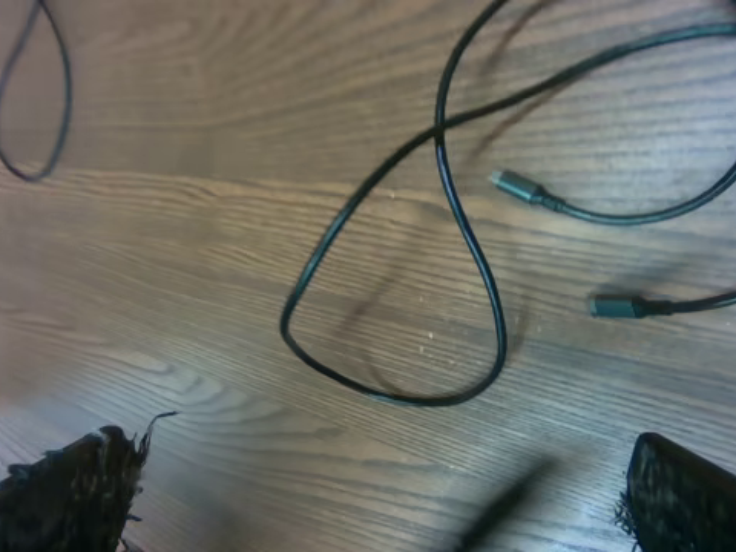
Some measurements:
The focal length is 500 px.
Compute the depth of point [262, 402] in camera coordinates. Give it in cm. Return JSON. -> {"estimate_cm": 38.2}
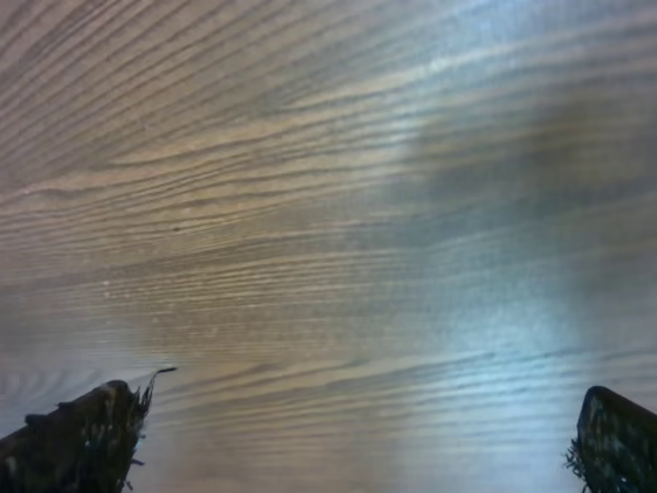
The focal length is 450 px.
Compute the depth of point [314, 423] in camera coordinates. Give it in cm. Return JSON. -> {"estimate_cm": 33.1}
